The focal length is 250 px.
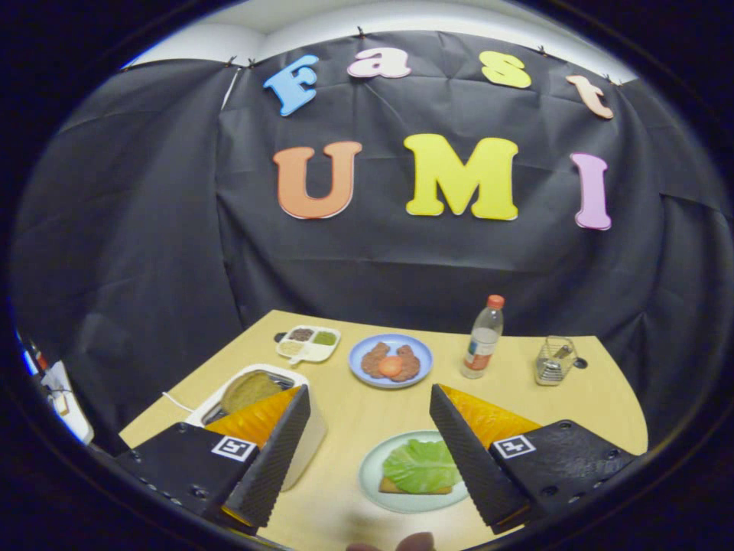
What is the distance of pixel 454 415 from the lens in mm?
98

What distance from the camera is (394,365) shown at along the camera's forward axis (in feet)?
1.75

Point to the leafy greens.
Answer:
(422, 464)

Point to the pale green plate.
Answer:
[370,477]

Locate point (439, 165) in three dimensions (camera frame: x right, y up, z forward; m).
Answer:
(0.222, 0.394, 0.673)

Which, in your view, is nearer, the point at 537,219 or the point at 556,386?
the point at 556,386

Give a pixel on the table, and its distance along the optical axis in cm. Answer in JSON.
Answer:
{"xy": [350, 417], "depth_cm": 40.4}

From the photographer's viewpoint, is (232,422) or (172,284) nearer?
(232,422)

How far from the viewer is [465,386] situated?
0.47 metres

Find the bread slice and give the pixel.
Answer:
(248,390)

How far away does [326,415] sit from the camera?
40.9cm

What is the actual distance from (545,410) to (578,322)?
1.905ft

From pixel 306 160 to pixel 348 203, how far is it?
244 mm

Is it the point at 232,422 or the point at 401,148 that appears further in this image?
the point at 401,148

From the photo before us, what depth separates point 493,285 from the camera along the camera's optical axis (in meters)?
0.74

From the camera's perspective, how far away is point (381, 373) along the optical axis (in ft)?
1.69

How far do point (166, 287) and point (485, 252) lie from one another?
3.642 ft

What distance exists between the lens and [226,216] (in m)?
0.84

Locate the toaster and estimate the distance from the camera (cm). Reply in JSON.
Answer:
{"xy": [304, 451], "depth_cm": 27.1}

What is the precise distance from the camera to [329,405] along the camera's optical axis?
17.15 inches

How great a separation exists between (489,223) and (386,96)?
23.98 inches

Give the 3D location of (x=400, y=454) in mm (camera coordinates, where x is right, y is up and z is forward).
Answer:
(52, -332, 290)
